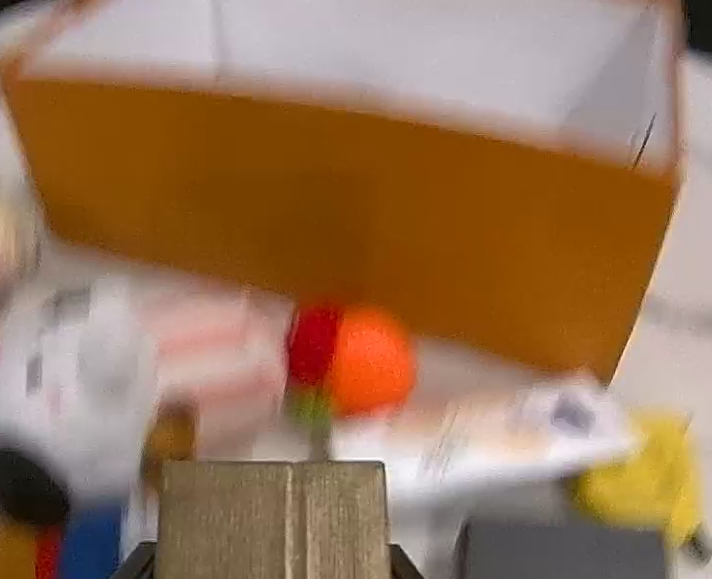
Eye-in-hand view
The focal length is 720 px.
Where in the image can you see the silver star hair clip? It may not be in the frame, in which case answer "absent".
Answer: absent
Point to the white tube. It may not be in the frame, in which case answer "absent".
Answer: (518, 432)
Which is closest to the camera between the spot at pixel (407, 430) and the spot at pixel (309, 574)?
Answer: the spot at pixel (309, 574)
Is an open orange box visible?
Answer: yes
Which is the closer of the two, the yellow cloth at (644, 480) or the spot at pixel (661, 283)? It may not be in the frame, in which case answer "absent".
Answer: the yellow cloth at (644, 480)
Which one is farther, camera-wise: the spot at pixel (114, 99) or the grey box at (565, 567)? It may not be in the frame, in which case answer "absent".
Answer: the spot at pixel (114, 99)
